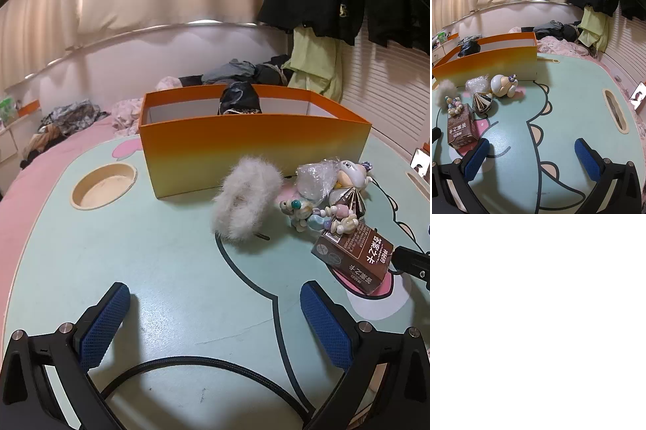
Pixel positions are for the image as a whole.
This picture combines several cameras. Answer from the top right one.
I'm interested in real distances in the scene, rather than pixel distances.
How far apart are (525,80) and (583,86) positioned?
111 millimetres

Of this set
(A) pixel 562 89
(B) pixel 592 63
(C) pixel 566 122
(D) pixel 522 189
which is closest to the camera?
(D) pixel 522 189

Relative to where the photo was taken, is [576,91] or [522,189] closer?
[522,189]

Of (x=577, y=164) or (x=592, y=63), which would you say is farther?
(x=592, y=63)

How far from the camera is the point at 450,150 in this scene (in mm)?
87

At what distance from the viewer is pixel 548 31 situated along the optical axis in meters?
0.78

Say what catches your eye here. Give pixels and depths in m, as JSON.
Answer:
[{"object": "beads", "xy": [454, 105], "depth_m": 0.106}, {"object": "silver cone", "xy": [482, 102], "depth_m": 0.118}, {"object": "figurine", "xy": [503, 85], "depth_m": 0.130}]

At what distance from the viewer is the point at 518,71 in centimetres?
15.8

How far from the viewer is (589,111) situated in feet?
0.47

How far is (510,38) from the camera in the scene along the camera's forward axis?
205 millimetres

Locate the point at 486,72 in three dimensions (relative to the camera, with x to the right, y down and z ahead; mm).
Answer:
(-90, -61, 152)

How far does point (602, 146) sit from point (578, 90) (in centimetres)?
10.3

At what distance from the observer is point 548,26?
0.80 meters

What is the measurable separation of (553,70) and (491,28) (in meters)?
1.40

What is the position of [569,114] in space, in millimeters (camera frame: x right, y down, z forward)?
(43, 10, 138)

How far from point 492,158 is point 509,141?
0.03 metres

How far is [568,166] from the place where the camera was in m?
0.09

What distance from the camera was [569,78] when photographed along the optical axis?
7.56 inches
